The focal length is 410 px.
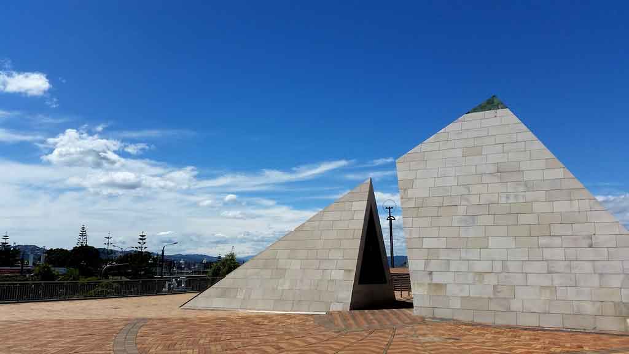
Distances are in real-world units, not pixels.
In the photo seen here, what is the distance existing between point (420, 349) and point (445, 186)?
861cm

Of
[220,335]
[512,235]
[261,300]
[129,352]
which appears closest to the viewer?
[129,352]

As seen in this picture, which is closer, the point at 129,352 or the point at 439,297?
the point at 129,352

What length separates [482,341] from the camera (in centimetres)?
1279

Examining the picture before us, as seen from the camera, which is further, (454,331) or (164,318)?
(164,318)

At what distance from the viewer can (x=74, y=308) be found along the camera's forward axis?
69.3 ft

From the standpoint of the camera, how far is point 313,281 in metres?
20.0

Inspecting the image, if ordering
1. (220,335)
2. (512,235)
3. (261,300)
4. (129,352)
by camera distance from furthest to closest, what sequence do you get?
(261,300) > (512,235) > (220,335) > (129,352)

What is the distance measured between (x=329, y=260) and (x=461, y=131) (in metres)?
8.74

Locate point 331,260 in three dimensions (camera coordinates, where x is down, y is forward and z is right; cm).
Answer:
(411, 2033, 83)

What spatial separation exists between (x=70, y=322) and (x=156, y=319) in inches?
125

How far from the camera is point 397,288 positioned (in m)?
34.2

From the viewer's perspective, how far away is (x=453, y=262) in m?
17.1

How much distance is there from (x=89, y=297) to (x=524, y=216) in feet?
82.0

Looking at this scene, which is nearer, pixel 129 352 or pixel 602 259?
pixel 129 352

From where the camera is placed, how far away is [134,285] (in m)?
28.4

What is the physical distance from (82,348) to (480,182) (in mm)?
15620

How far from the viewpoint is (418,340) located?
12930 millimetres

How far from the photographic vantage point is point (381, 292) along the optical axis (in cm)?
2117

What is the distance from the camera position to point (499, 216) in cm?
1692

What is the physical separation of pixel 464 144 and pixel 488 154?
1177 millimetres

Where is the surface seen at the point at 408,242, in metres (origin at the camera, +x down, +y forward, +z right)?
(2.89, 18.17, 4.13)

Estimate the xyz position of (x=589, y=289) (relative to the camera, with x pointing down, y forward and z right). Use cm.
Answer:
(408, 1489, 994)
